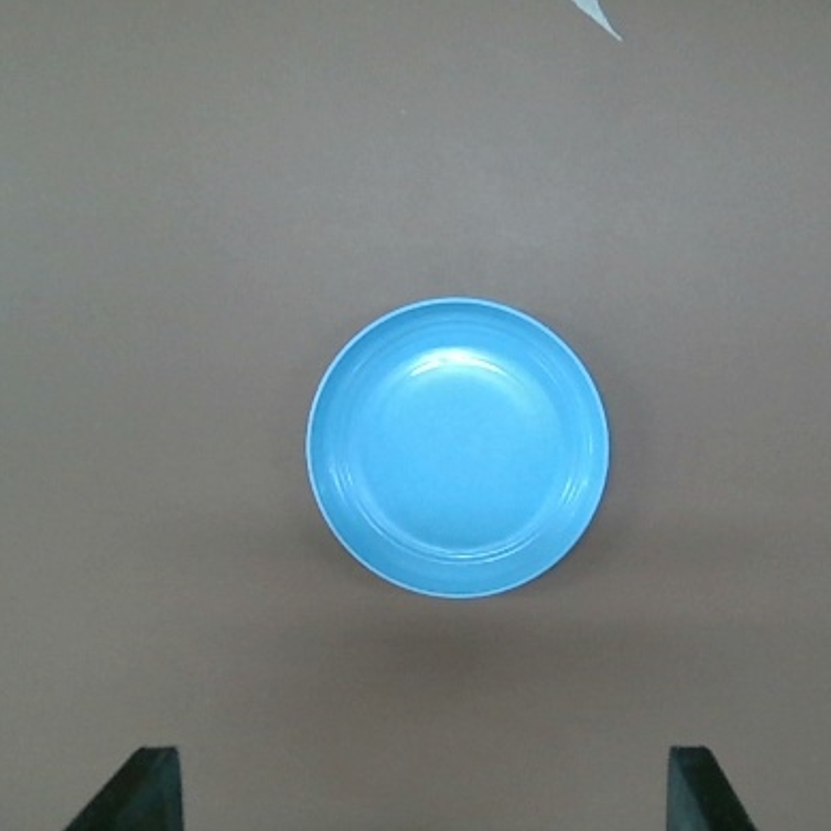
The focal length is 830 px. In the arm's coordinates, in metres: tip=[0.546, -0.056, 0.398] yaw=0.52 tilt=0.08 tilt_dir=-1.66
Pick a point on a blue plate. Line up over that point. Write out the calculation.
Blue plate: pixel (456, 436)
Going straight down, the gripper lands at: (490, 454)
Offset right in the image ≈ -0.023 m
Offset up in the image ≈ 0.012 m
Image right, in the arm's axes = (cos(yaw), sin(yaw)) = (cos(0.52), sin(0.52)) = (0.868, 0.497)
Image up, in the arm's axes = (-sin(yaw), cos(yaw)) = (-0.497, 0.868)
Move = offset right × image right + offset up × image up = -0.023 × (0.868, 0.497) + 0.012 × (-0.497, 0.868) = (-0.026, -0.001) m
Target = tip + move = (0.546, -0.056) + (-0.026, -0.001) = (0.520, -0.057) m
Length of the move = √((-0.026)² + (-0.001)²) = 0.026 m
Lined up to begin with (within 0.02 m)? 0.026 ≥ 0.02, so no
